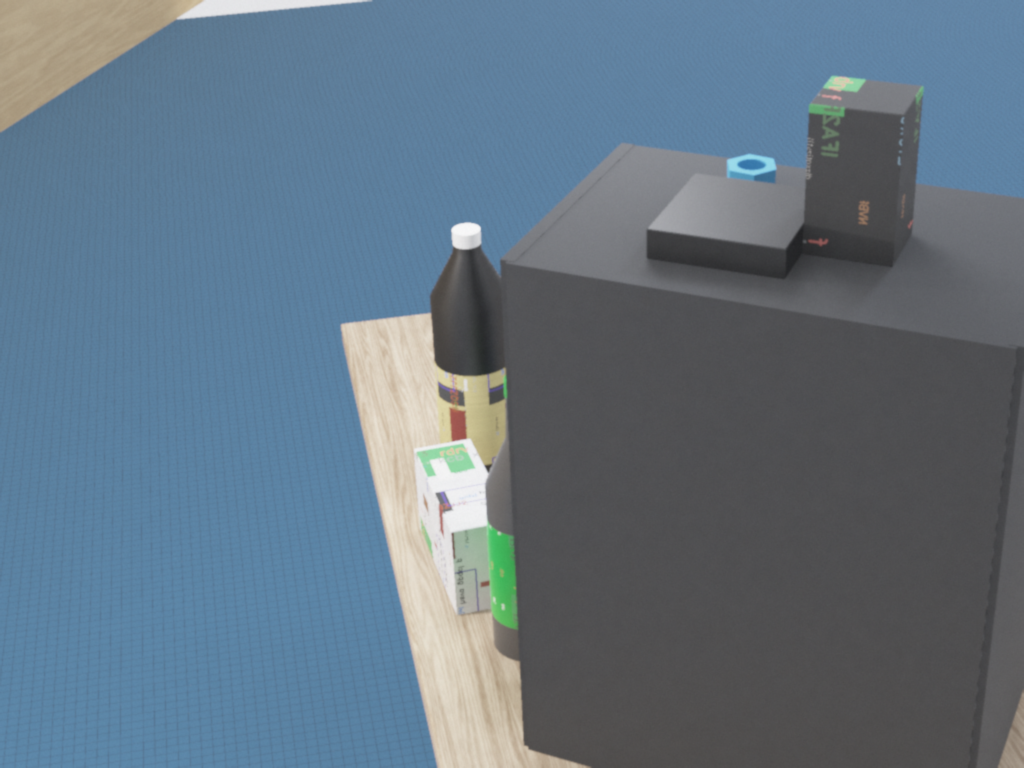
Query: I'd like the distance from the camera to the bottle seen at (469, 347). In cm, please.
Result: 190 cm.
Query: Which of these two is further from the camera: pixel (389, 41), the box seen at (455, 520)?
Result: Pixel (389, 41).
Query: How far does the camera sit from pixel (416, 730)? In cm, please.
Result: 294 cm.
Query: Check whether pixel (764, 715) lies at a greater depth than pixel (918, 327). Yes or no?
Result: Yes.
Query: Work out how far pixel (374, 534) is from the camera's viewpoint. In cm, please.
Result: 345 cm.
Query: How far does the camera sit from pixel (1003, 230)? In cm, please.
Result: 139 cm.
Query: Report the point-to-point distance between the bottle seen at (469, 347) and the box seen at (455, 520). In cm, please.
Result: 22 cm.
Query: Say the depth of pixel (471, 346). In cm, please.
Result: 190 cm.
